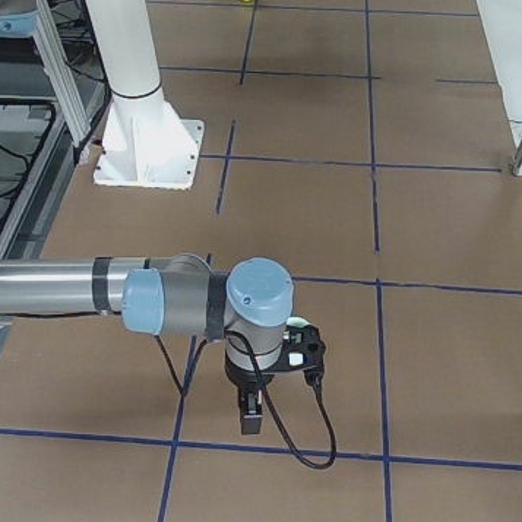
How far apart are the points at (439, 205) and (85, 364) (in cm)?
93.4
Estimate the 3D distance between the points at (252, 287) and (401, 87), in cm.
131.6
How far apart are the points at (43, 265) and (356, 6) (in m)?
1.70
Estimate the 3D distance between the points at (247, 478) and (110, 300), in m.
0.45
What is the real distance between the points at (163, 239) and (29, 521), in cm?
66.5
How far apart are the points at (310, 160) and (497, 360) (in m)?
0.72
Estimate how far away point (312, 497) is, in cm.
96.6
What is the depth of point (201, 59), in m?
1.75
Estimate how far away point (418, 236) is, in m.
1.32
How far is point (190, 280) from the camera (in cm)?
62.1
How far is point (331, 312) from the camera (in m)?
1.19
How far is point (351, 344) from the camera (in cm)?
115.1
